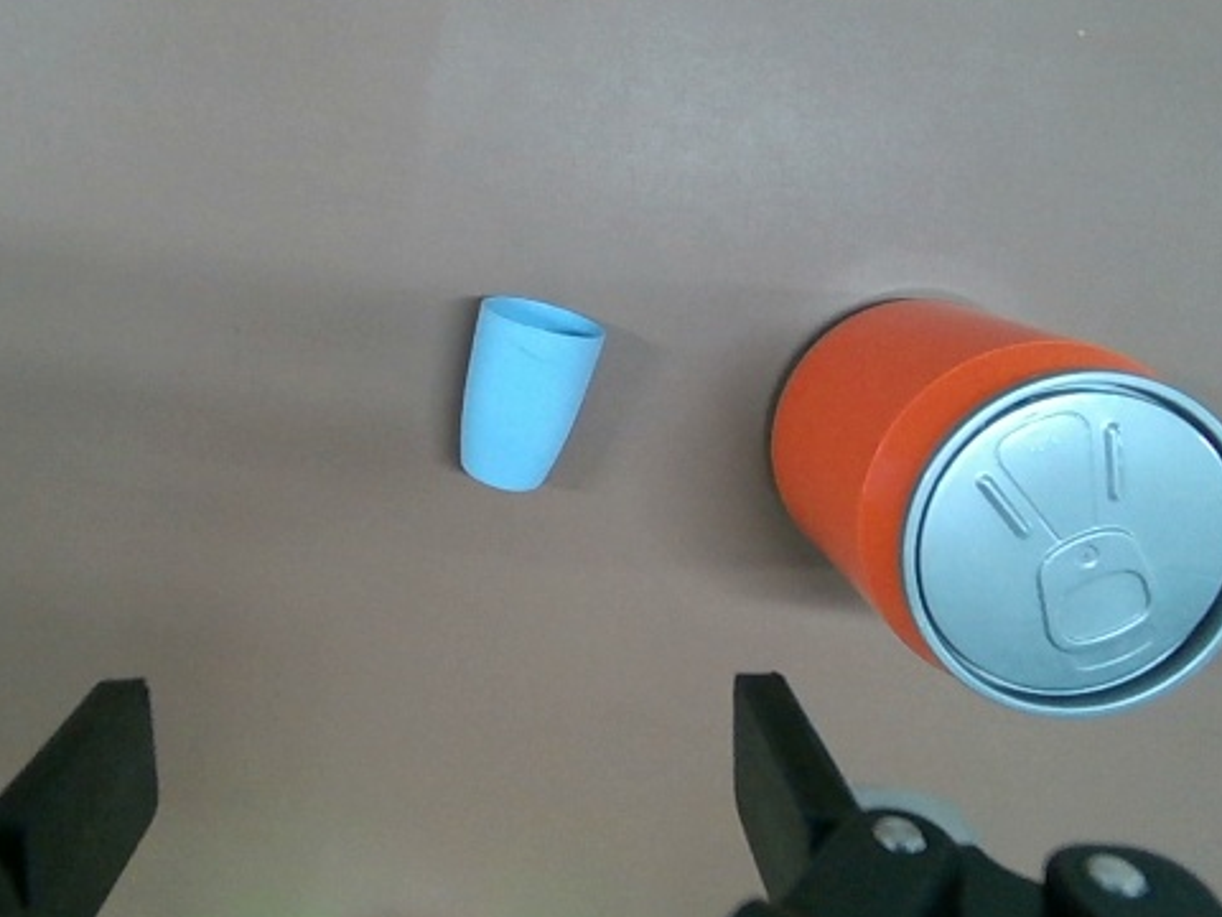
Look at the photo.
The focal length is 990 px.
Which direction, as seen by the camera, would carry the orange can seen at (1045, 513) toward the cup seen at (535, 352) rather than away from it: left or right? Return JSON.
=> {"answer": "left"}
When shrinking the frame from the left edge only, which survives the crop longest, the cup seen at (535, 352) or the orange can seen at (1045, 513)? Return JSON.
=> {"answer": "the orange can"}
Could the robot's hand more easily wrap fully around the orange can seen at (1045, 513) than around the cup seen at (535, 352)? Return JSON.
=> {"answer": "no"}
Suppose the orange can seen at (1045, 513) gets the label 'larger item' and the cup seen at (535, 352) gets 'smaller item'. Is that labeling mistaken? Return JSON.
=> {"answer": "no"}
